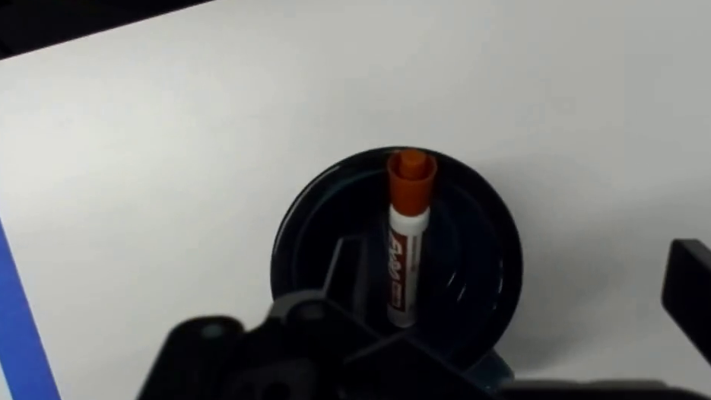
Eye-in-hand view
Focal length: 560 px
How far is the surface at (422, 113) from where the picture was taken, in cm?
31.2
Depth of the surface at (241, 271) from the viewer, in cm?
31.5
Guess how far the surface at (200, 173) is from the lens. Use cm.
31.5
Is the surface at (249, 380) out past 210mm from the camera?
no
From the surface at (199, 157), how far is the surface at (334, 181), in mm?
117
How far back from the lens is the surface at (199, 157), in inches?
12.4
